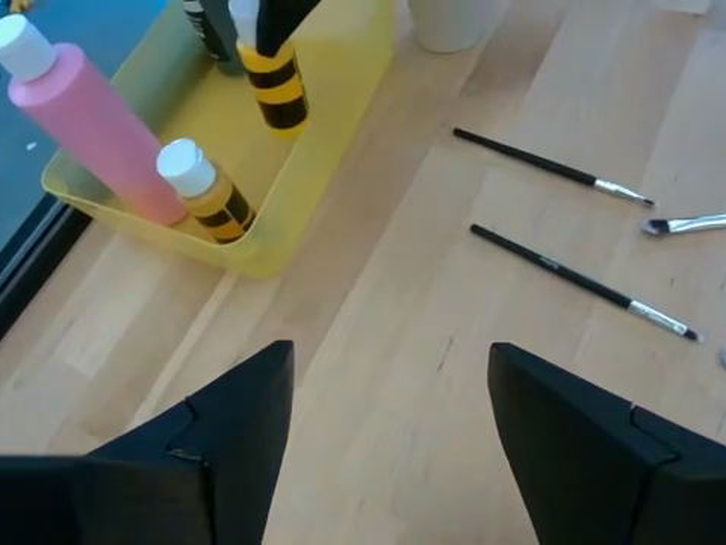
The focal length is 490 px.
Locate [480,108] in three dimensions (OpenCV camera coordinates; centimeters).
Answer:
(8.8, -12.4, 37.3)

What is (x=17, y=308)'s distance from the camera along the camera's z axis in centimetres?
37.5

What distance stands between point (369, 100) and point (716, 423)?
313 mm

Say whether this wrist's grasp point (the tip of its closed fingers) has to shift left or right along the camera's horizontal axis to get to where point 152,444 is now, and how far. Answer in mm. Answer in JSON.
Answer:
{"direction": "left", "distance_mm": 32}

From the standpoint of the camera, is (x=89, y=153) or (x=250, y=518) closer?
(x=250, y=518)

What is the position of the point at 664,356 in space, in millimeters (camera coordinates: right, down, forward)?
(165, 46, 272)

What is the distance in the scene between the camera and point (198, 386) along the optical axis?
32.0cm

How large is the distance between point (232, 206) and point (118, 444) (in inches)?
10.27

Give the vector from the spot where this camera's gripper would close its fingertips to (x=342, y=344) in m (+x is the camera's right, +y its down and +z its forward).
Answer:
(-0.019, 0.026, 0.204)

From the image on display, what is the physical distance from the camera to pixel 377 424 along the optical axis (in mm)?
287

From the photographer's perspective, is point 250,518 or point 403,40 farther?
point 403,40

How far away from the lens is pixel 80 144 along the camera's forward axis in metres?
0.296

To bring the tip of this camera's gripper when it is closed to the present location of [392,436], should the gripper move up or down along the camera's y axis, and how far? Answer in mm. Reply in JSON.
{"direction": "down", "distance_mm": 75}

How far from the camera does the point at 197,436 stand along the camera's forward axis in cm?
6.3

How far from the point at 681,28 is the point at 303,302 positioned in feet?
1.121

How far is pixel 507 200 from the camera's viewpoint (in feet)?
1.096

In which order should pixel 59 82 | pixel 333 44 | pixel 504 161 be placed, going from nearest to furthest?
pixel 59 82 → pixel 504 161 → pixel 333 44

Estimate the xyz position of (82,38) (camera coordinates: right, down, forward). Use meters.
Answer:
(-1.213, -1.010, 2.061)

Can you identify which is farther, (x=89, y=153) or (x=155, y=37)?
(x=155, y=37)

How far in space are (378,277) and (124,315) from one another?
0.631 ft

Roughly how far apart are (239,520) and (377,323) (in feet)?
0.809

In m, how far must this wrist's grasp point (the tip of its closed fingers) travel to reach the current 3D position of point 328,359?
0.206

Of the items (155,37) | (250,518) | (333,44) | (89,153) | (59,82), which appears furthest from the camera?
(333,44)

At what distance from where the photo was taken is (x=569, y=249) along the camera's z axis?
0.311m

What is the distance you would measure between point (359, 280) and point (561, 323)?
12.8 centimetres

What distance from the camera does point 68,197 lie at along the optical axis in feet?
1.081

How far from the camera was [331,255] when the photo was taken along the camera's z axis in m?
0.344
